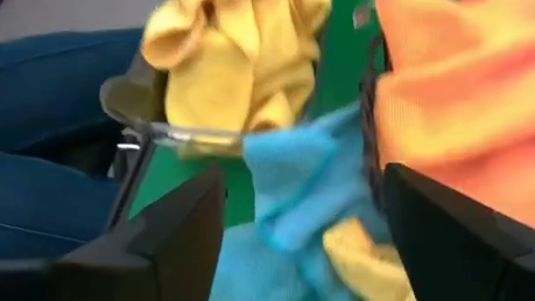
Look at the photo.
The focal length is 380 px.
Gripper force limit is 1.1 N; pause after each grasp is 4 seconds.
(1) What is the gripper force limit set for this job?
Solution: The gripper force limit is 1.1 N.
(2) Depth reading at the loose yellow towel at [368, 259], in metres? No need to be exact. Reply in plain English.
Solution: It's 0.24 m away.
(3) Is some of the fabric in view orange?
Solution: Yes, on the right.
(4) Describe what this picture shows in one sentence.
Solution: A blurry close-up shows crumpled yellow, blue and orange cloths over a green surface, with dark gripper fingers at the bottom edge.
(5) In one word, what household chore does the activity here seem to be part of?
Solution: Laundry
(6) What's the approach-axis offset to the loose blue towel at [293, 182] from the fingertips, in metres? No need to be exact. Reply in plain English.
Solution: Something like 0.12 m.
